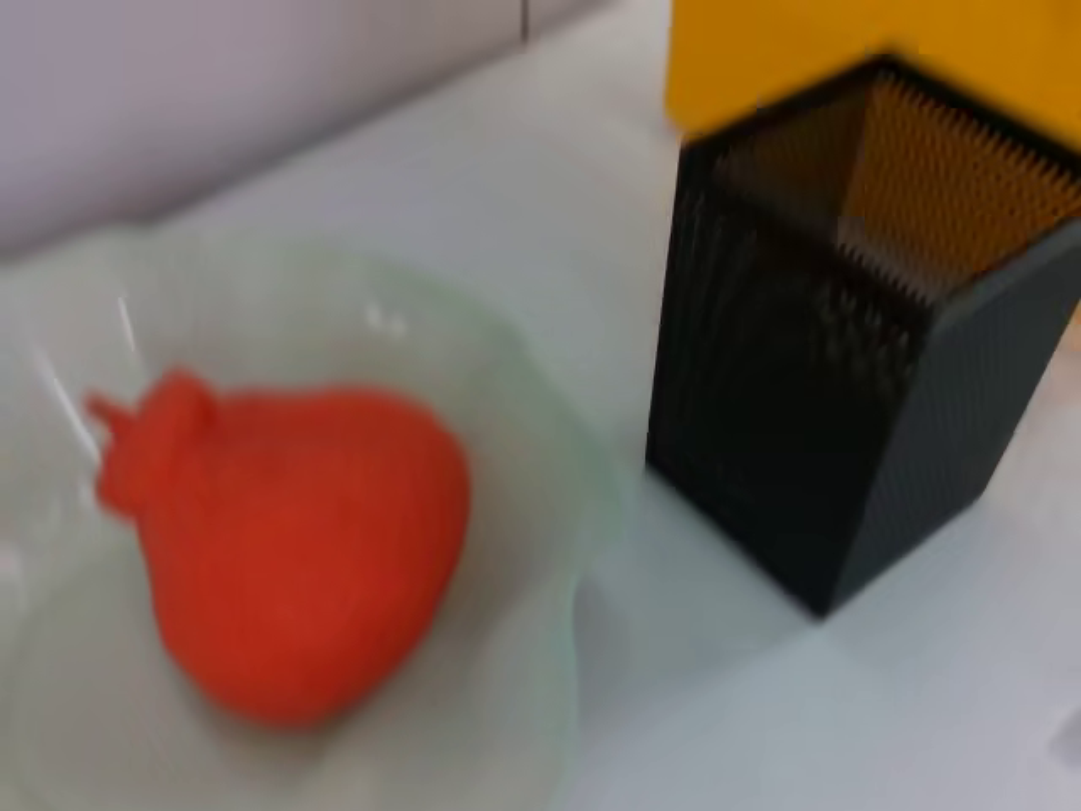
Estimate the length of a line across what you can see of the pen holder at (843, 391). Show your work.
Real size ≈ 13.1 cm
Opposite edges: (725, 534), (950, 88)
Size in pixels = sqrt((950 - 725)^2 + (534 - 88)^2) = 500 px
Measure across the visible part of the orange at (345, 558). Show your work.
Real size ≈ 7.3 cm
Opposite edges: (141, 541), (456, 568)
Size in pixels = sqrt((456 - 141)^2 + (568 - 541)^2) = 316 px
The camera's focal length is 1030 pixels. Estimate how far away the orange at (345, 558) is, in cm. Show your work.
Depth = focal length * real size / size in pixels = 1030 * 7.3 / 316 = 23.8 cm
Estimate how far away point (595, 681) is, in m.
0.270
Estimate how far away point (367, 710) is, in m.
0.256
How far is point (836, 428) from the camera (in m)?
0.238
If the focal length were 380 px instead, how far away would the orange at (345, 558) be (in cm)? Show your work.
Depth = focal length * real size / size in pixels = 380 * 7.3 / 316 = 8.8 cm
